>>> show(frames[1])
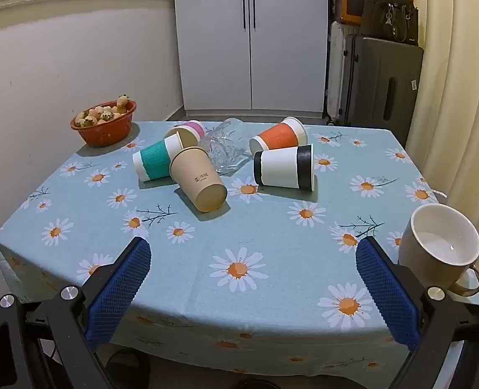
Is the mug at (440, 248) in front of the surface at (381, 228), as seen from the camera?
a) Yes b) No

a) Yes

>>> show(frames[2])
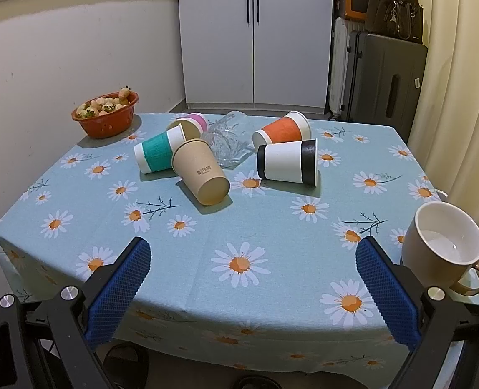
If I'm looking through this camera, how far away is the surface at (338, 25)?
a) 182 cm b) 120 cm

b) 120 cm

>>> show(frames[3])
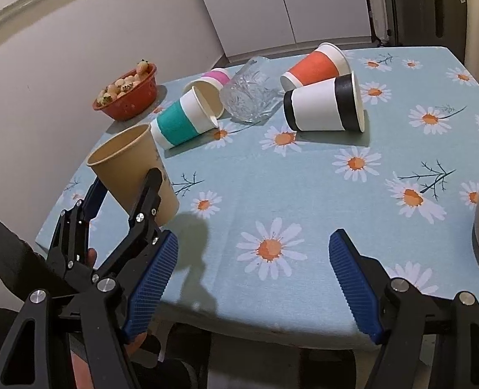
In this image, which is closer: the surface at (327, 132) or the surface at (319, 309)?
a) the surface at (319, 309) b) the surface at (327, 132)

a) the surface at (319, 309)

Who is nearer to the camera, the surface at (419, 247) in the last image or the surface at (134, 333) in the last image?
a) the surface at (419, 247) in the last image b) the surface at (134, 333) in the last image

b) the surface at (134, 333) in the last image

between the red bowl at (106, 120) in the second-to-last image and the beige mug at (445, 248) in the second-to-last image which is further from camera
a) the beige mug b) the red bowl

b) the red bowl

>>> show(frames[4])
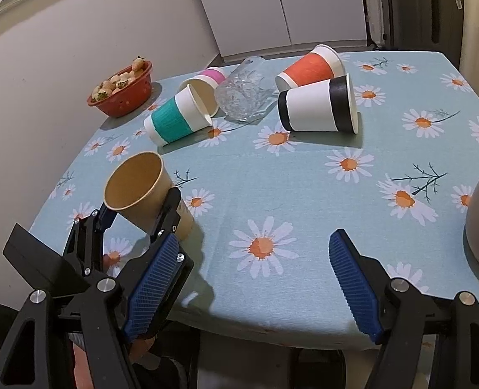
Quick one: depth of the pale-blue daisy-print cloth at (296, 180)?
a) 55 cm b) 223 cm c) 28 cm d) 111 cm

c) 28 cm

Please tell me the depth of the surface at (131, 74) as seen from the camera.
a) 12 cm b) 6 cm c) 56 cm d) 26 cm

c) 56 cm

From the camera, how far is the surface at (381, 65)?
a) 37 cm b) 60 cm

a) 37 cm

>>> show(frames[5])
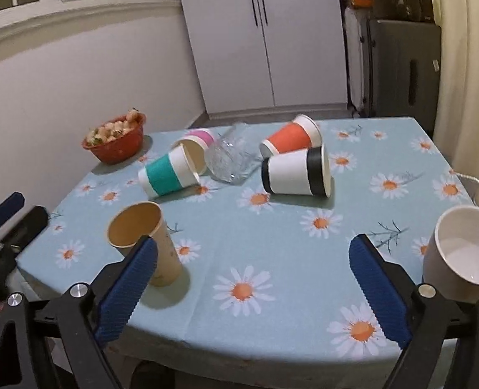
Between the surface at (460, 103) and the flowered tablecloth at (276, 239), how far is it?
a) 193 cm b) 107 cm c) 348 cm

b) 107 cm

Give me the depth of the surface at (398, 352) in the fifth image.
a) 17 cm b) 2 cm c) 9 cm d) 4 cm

a) 17 cm

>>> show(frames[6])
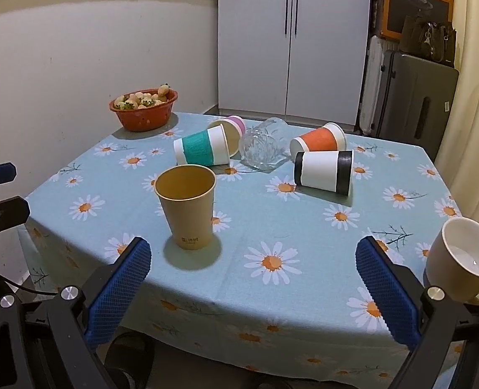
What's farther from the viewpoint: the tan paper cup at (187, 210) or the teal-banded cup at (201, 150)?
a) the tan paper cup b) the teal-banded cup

b) the teal-banded cup

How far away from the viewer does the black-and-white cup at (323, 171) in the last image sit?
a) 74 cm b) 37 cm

b) 37 cm

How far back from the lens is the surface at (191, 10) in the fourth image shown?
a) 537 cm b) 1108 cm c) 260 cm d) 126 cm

d) 126 cm

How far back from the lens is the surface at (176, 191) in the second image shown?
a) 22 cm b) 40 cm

b) 40 cm

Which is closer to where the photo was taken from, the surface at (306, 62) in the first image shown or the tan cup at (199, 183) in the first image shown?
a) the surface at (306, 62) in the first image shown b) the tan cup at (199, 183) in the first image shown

b) the tan cup at (199, 183) in the first image shown

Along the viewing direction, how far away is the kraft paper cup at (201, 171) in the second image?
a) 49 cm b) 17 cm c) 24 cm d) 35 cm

d) 35 cm

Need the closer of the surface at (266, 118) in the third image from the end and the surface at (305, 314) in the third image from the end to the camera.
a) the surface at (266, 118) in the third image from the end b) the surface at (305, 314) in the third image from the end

b) the surface at (305, 314) in the third image from the end

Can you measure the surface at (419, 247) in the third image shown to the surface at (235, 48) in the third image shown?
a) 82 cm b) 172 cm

b) 172 cm

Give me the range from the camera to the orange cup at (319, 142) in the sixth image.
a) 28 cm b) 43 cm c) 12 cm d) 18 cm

b) 43 cm

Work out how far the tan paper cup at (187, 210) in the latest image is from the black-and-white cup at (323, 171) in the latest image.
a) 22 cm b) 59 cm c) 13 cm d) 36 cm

a) 22 cm

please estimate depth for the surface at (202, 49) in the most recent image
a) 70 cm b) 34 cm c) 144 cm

c) 144 cm

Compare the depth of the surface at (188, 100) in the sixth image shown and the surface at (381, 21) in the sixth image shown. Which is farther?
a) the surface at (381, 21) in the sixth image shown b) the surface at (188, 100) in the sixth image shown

b) the surface at (188, 100) in the sixth image shown

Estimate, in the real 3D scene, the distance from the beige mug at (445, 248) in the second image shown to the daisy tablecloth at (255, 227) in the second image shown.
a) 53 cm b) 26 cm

b) 26 cm

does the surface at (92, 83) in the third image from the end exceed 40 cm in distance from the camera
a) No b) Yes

b) Yes

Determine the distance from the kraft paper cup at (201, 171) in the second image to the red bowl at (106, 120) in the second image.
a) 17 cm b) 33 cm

b) 33 cm

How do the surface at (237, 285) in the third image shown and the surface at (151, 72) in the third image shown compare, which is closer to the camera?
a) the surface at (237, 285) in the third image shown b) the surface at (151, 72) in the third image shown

a) the surface at (237, 285) in the third image shown

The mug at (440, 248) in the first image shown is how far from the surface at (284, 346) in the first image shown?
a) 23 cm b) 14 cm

a) 23 cm

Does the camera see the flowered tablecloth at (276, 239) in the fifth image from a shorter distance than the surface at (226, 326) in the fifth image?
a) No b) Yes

a) No

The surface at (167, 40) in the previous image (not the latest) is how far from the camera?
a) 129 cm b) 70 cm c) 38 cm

a) 129 cm

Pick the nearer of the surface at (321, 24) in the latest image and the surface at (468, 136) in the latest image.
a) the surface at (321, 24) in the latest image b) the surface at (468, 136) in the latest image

b) the surface at (468, 136) in the latest image

